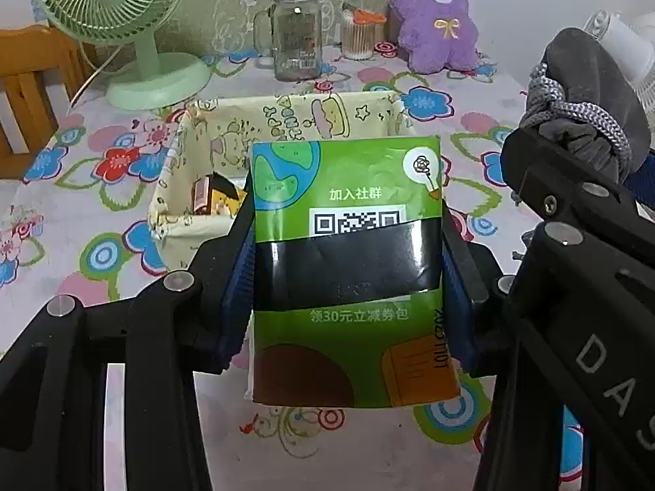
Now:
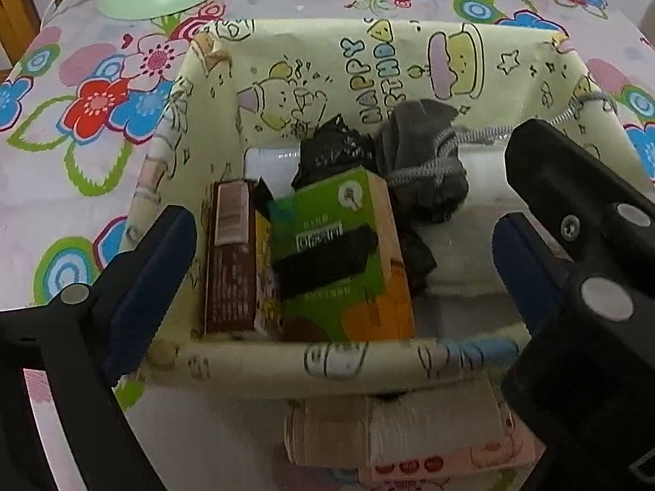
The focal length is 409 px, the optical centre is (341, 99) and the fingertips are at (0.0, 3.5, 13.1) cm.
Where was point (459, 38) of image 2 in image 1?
[329, 101]
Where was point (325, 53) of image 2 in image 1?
[256, 115]
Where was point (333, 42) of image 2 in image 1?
[259, 109]
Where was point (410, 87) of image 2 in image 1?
[306, 133]
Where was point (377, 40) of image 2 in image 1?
[282, 106]
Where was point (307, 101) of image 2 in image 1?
[249, 144]
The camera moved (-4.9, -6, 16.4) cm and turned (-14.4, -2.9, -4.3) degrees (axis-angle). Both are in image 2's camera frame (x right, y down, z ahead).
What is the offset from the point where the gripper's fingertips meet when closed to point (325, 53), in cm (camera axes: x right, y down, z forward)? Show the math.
In image 1: (256, 115)
Lens distortion: small
Corrected for the turn = (256, 115) rotated by (14.4, 2.9, 4.3) degrees = (279, 5)
Shift in y = 5 - 53 = -48 px
Pixels from centre = 5 - 99 = -94 px
Depth = (focal length * move down - pixels from centre * move ahead) / shift = (409 * (-6) - (-94) * 16.4) / (-48) = (-2454 - (-1541.6)) / (-48) = -912.4 / (-48) = 19.0 cm
Right of the camera = (x - centre x) * depth / focal length = (325 - 341) * 19.0 / 409 = -0.7 cm
Down from the camera = (y - centre y) * depth / focal length = (53 - 99) * 19.0 / 409 = -2.1 cm
Offset = (right, down, depth) - fingertips = (-0.7, -2.1, 19.0) - (0.0, 3.5, 13.1) = (-0.7, -5.6, 5.9) cm
Would closing now pinch that exact spot? no
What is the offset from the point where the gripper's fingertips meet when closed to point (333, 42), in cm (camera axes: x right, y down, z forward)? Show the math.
In image 1: (259, 109)
Lens distortion: small
Corrected for the turn = (259, 109) rotated by (14.4, 2.9, 4.3) degrees = (282, -1)
Shift in x = 282 - 333 = -51 px
Pixels from centre = 282 - 341 = -59 px
Depth = (focal length * move right - pixels from centre * move ahead) / shift = (409 * (-4.9) - (-59) * 16.4) / (-51) = (-2004.1 - (-967.6)) / (-51) = -1036.5 / (-51) = 20.3 cm
Right of the camera = (x - centre x) * depth / focal length = (333 - 341) * 20.3 / 409 = -0.4 cm
Down from the camera = (y - centre y) * depth / focal length = (42 - 99) * 20.3 / 409 = -2.8 cm
Offset = (right, down, depth) - fingertips = (-0.4, -2.8, 20.3) - (0.0, 3.5, 13.1) = (-0.4, -6.3, 7.2) cm
Would closing now pinch that exact spot? no
